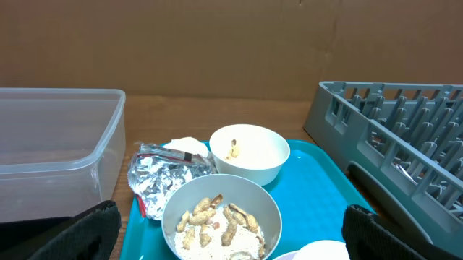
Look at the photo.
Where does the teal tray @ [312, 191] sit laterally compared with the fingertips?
About 4.7 inches to the right.

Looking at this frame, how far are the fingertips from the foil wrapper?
That's about 8.4 inches.

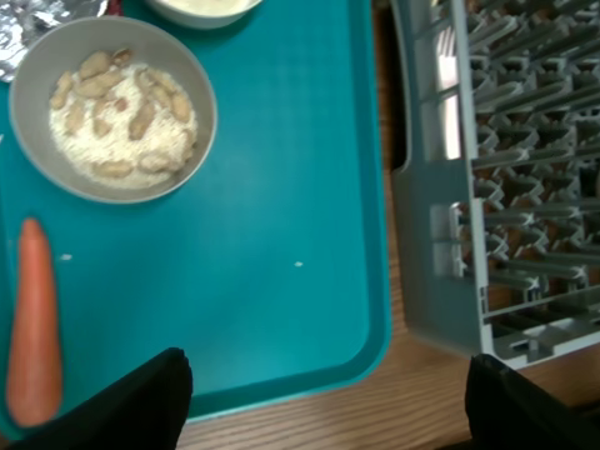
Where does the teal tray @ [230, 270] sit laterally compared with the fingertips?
About 3.2 inches to the left.

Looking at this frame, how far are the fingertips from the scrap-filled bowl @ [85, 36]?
That's about 11.0 inches.

